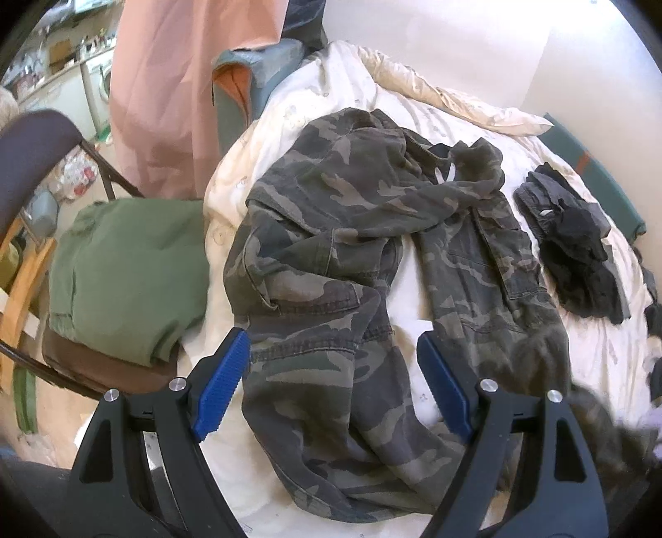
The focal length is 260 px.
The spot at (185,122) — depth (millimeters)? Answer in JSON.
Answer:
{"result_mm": 465}
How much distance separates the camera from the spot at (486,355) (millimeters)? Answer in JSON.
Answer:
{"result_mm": 267}
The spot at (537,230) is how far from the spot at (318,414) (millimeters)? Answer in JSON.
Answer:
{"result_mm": 579}
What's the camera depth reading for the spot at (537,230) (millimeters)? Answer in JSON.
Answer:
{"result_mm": 436}
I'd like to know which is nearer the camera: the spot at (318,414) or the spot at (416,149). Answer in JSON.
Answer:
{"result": "spot at (318,414)"}
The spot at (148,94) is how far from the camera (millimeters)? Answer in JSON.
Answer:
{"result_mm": 369}
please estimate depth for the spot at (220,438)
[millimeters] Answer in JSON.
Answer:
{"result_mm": 180}
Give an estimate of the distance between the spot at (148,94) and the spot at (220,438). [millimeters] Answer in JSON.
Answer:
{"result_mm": 671}
